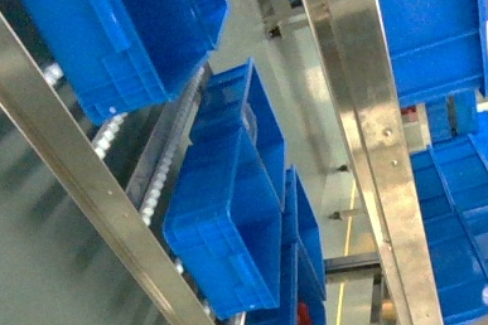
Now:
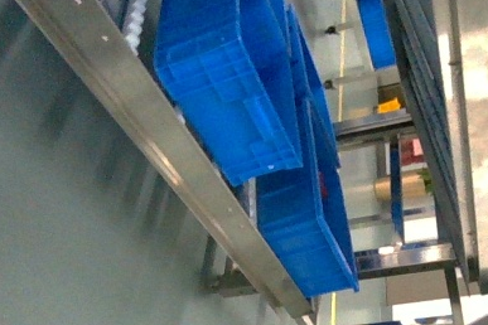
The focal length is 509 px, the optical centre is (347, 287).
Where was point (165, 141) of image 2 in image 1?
[164, 285]
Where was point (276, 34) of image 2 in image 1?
[271, 196]
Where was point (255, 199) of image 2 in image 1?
out of view
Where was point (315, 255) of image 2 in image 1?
out of view
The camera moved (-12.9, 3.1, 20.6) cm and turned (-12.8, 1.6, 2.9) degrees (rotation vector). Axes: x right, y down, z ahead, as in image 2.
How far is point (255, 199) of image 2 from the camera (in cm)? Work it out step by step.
Same point in image 1: out of view, so can't triangulate
Depth ≈ 132.8 cm
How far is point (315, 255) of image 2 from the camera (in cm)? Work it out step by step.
Same point in image 1: out of view, so can't triangulate
Depth ≈ 139.0 cm
